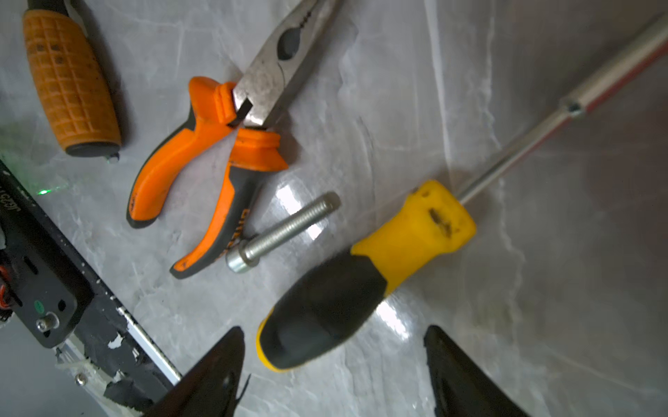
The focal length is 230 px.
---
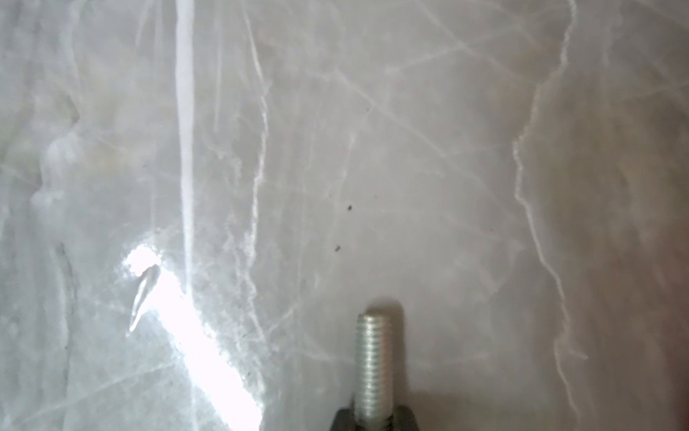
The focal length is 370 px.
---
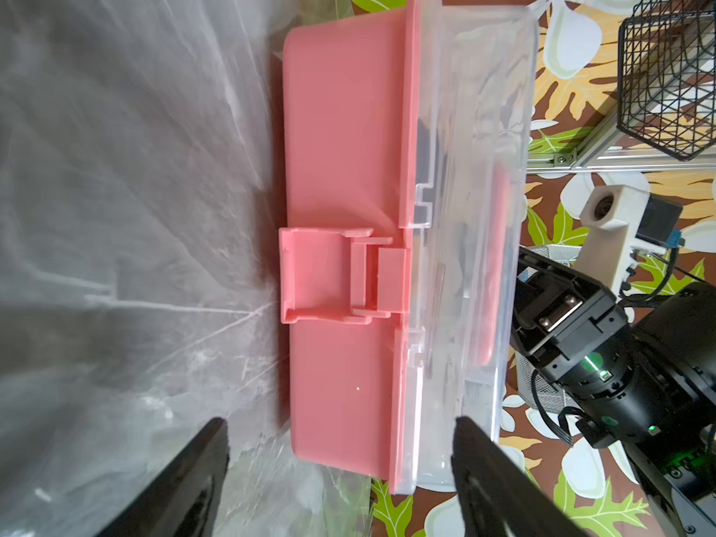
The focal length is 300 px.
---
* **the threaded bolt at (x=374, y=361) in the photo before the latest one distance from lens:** 9.4 cm.
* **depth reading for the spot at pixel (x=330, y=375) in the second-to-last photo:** 9.8 cm.
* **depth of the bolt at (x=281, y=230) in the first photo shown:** 11.8 cm.
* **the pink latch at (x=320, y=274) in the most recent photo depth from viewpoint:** 16.0 cm.
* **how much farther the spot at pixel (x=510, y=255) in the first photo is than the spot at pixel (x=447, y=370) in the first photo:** 2.2 cm.
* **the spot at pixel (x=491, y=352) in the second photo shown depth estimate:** 9.6 cm.
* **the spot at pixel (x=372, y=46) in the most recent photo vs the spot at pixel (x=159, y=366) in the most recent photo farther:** The spot at pixel (x=372, y=46) in the most recent photo.
